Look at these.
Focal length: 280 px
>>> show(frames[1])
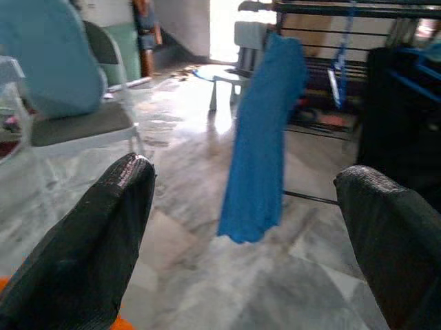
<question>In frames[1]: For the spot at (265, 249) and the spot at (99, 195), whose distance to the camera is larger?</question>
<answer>The spot at (265, 249)</answer>
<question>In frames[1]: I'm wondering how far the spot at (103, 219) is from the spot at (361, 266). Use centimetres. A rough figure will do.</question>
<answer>8cm</answer>
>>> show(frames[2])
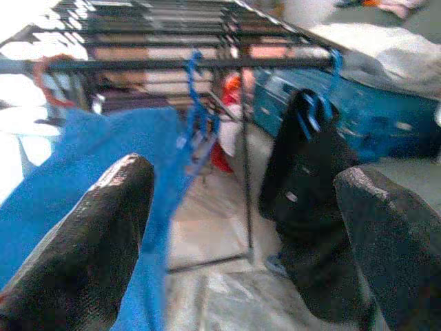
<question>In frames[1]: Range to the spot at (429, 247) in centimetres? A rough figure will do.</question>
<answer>6cm</answer>
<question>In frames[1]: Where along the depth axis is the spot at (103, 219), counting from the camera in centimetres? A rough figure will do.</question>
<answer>6cm</answer>
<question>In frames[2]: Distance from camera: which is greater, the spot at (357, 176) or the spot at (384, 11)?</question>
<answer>The spot at (384, 11)</answer>
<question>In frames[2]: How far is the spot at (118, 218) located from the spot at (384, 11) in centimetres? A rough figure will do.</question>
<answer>157cm</answer>
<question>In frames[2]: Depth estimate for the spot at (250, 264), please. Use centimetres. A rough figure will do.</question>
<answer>106cm</answer>
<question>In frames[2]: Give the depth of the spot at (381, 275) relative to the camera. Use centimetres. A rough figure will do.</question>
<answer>8cm</answer>
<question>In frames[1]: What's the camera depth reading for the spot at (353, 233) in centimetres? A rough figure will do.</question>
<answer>9cm</answer>
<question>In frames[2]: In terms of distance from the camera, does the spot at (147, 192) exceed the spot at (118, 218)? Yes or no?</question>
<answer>Yes</answer>
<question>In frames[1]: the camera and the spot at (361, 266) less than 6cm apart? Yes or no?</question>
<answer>No</answer>
